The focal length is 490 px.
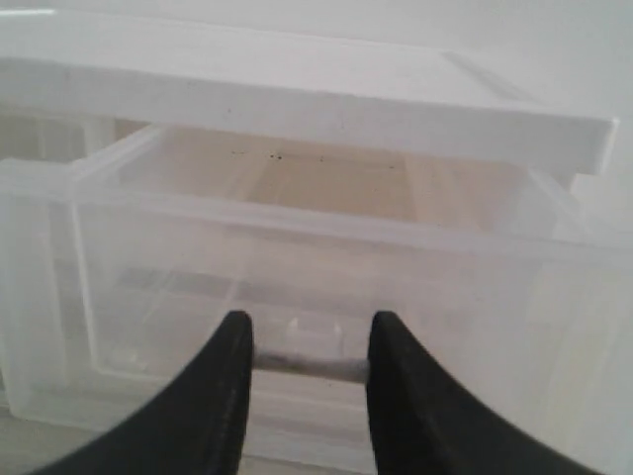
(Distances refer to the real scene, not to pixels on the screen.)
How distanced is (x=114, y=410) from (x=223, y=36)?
236 millimetres

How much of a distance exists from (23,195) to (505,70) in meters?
0.342

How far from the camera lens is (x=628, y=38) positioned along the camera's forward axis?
1.189 feet

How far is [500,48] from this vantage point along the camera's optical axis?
37.9 cm

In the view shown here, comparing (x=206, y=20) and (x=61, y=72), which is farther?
(x=206, y=20)

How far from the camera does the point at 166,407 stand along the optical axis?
73mm

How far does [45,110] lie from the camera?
0.180 metres

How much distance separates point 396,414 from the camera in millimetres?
75

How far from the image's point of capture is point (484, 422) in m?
0.071

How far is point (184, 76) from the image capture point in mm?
168

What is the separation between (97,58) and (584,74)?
349 millimetres

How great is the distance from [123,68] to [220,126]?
0.038 m

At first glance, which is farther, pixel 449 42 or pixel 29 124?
pixel 449 42

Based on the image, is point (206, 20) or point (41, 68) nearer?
point (41, 68)

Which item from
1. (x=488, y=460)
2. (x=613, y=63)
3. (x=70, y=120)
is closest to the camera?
(x=488, y=460)

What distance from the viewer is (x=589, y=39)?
367 mm

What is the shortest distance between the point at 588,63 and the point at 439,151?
281mm

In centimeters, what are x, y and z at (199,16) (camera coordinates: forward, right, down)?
(40.1, -9.4, -16.4)

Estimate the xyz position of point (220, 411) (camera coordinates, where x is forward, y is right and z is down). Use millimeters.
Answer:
(75, -15, 30)

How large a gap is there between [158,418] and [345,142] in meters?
0.119

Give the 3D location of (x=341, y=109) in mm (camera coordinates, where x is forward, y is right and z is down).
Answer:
(166, 9, -37)

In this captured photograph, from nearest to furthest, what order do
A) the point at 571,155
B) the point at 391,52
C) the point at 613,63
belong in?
the point at 571,155 → the point at 391,52 → the point at 613,63

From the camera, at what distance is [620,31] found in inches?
14.23
